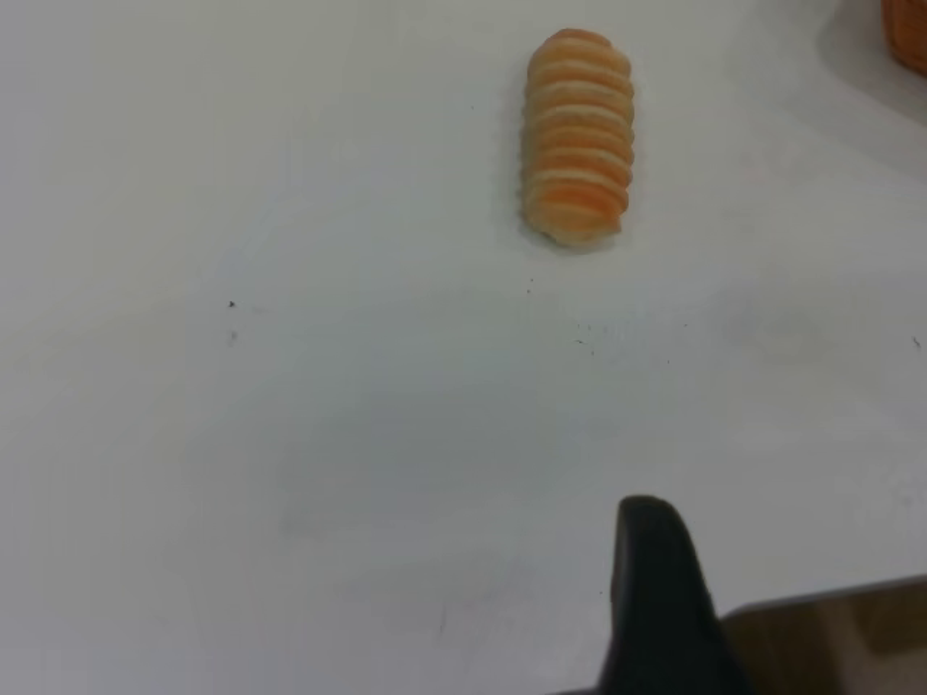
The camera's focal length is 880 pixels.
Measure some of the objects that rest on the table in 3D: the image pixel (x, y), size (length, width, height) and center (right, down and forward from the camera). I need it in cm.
1. bread roll: [578, 133]; [13.4, 6.3, 4.1]; [6.6, -12.1, 52.5] cm

